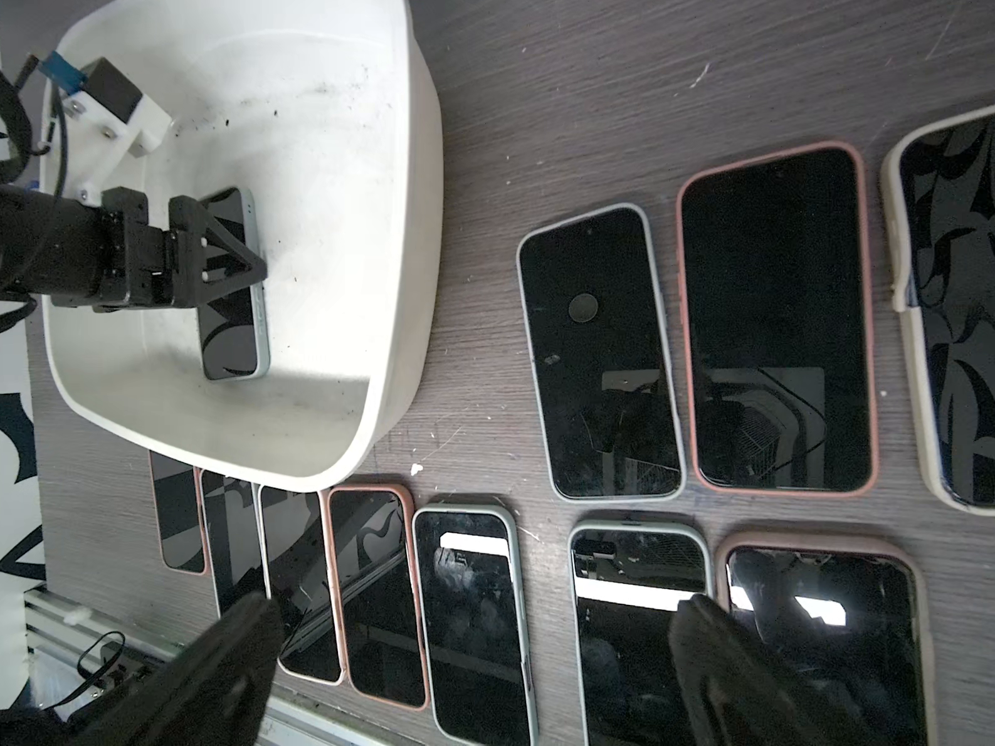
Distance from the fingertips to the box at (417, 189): 0.182 metres.
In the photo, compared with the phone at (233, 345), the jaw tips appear lower.
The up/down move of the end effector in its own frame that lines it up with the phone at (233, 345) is 0.055 metres down.
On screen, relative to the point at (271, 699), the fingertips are higher.
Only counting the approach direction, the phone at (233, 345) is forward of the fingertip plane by 0.267 metres.
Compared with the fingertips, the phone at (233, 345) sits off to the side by 0.222 metres left.
